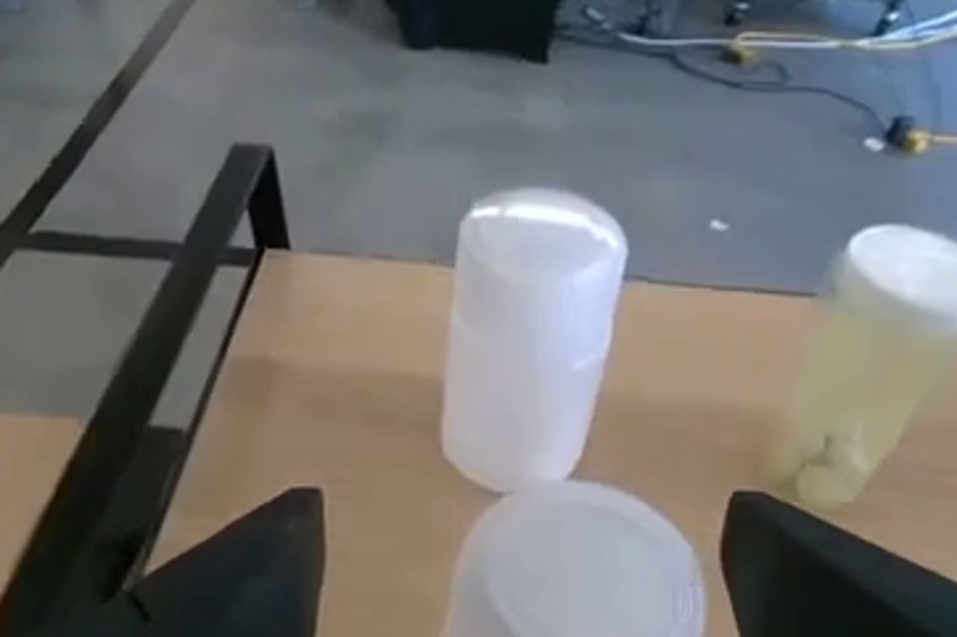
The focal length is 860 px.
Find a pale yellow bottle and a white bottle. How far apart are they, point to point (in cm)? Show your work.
Pale yellow bottle: pixel (916, 289), depth ≈ 15.6 cm
White bottle: pixel (537, 257), depth ≈ 15.8 cm
Offset in the image plane ≈ 7.0 cm
Depth offset = 15.8 − 15.6 = 0.2 cm
Distance = √(offset in the image plane² + depth offset²) = √(7.0² + 0.2²) = 7.0 cm
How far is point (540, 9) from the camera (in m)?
2.626
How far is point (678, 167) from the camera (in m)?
2.267
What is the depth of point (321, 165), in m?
2.157
